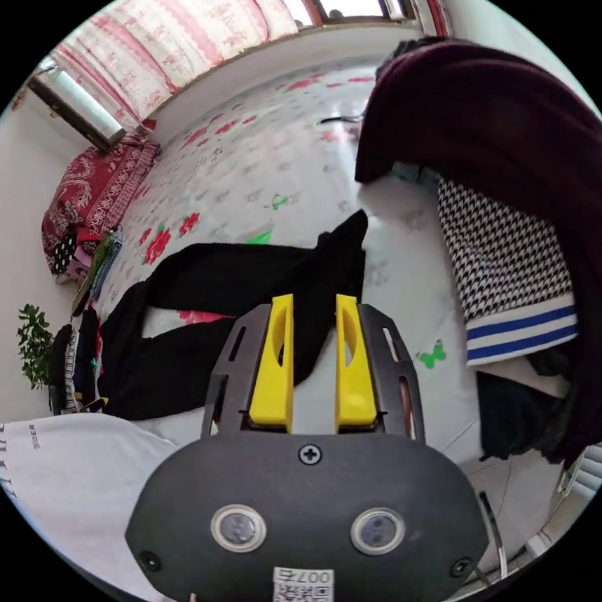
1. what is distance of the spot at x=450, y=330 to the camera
21.6 cm
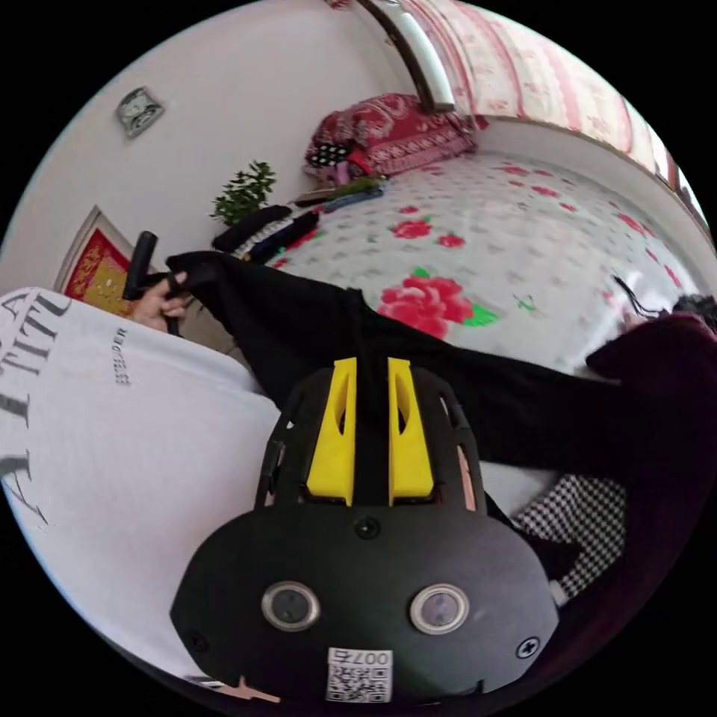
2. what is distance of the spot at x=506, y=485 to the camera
22.8 cm
